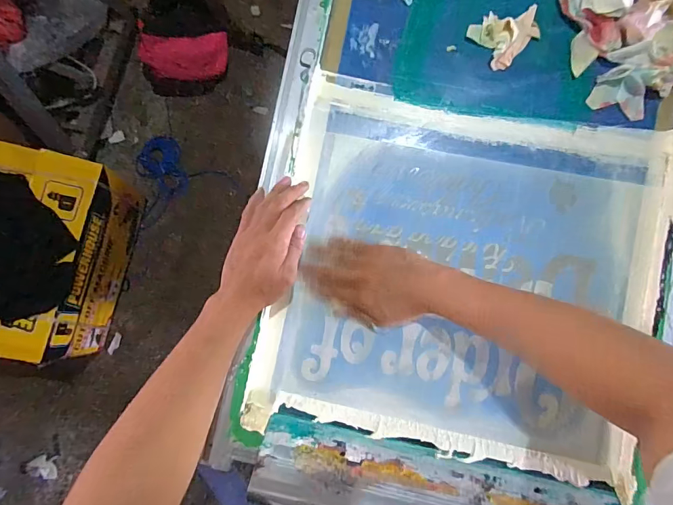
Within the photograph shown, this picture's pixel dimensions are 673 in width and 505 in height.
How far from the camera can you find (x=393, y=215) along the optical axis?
0.545m

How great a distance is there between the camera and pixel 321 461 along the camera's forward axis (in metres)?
0.455

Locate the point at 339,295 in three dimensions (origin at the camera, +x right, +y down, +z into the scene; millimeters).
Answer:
(3, 54, 507)

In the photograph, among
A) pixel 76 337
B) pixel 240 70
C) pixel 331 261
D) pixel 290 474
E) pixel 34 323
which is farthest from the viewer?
pixel 240 70

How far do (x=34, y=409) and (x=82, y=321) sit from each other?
20.34 inches

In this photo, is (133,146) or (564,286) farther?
(133,146)

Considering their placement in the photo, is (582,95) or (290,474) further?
(582,95)

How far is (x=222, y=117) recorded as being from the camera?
1621 mm

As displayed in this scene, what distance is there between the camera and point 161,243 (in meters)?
1.522

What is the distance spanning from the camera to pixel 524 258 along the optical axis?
0.521 meters

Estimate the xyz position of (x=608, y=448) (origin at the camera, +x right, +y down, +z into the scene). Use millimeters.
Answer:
(329, 237, 495)

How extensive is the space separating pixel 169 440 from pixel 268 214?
0.244 meters

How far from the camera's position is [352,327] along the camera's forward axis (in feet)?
1.696

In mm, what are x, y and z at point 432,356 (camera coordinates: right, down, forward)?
(120, 131, 513)

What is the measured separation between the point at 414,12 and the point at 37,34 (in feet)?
4.772

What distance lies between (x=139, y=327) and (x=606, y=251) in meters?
1.468

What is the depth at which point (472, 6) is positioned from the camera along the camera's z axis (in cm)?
53.9

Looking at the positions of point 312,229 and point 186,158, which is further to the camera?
point 186,158

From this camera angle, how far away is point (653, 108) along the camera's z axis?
51.5 cm

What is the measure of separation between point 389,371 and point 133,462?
0.295 meters

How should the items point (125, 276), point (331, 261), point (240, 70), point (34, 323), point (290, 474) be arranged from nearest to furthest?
1. point (290, 474)
2. point (331, 261)
3. point (34, 323)
4. point (125, 276)
5. point (240, 70)

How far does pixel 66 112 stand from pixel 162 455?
152.7 centimetres

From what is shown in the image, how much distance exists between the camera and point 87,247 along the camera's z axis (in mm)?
1126
